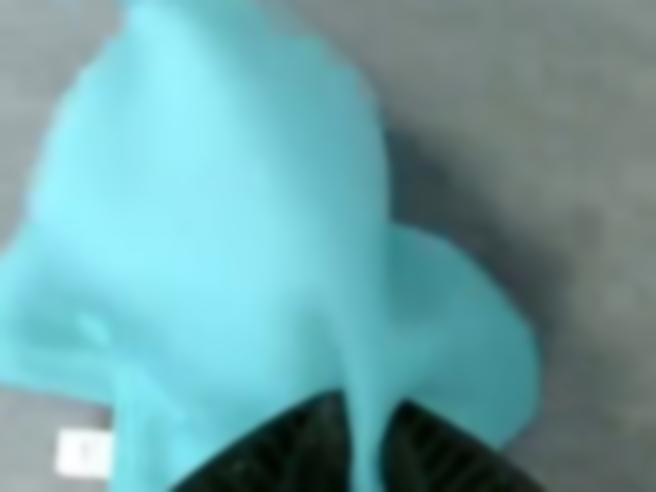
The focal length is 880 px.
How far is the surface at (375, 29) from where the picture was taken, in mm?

290 millimeters.

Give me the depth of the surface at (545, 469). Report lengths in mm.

280 millimeters.

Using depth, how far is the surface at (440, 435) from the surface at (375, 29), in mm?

197 millimeters.

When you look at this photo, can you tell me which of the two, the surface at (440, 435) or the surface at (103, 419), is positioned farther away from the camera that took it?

The surface at (103, 419).

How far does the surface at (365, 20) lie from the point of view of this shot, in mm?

291 millimeters.

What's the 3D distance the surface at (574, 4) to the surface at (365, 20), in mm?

68 millimeters.

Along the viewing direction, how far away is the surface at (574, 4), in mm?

285 millimeters.

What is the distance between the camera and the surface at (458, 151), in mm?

287 millimeters.

